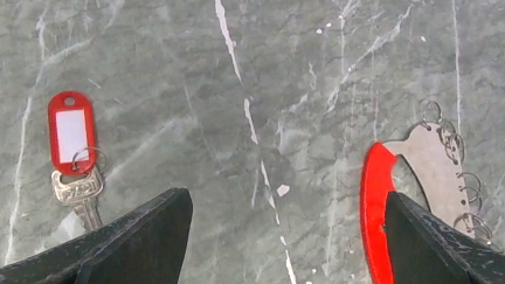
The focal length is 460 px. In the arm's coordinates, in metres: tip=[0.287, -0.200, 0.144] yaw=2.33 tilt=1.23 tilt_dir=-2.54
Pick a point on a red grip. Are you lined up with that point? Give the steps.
Red grip: pixel (378, 184)
Going straight down, the gripper lands at: (218, 246)
Offset right in the image ≈ 0.106 m
Offset up in the image ≈ 0.047 m
Image right, in the arm's axes = (cos(yaw), sin(yaw)) = (cos(2.33), sin(2.33)) = (-0.688, 0.725)
Image up, in the arm's axes = (-sin(yaw), cos(yaw)) = (-0.725, -0.688)
Move = offset right * image right + offset up * image up = 0.106 * (-0.688, 0.725) + 0.047 * (-0.725, -0.688) = (-0.107, 0.045) m
Target = tip + move = (0.287, -0.200) + (-0.107, 0.045) = (0.180, -0.155) m
Distance to move = sqrt((-0.107)^2 + 0.045^2) = 0.116 m
Lined up (within 0.02 m)? 0.116 >= 0.02, so no
